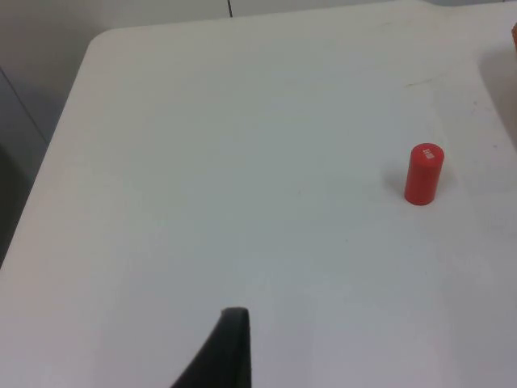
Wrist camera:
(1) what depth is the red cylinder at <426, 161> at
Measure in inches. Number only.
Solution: 17.5
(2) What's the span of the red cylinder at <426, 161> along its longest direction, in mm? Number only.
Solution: 61
